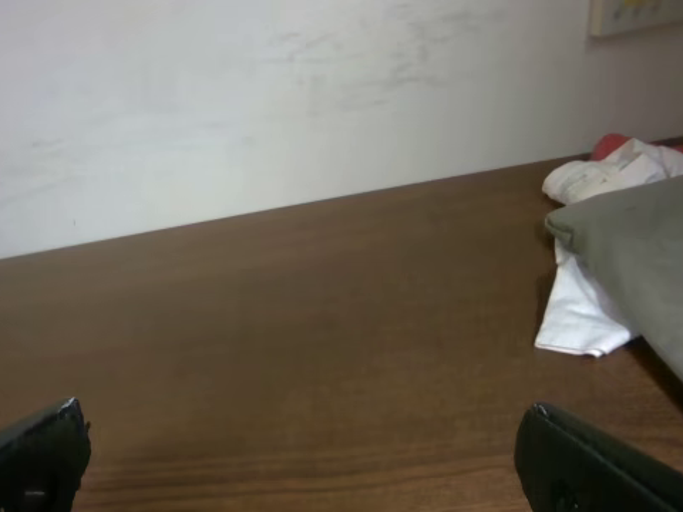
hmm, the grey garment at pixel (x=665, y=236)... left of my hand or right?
right
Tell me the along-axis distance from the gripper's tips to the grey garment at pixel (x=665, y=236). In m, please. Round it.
0.26
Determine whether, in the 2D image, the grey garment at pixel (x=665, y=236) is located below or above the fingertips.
above
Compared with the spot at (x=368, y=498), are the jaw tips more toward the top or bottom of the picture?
top
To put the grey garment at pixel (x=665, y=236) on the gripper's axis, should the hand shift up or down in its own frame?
down
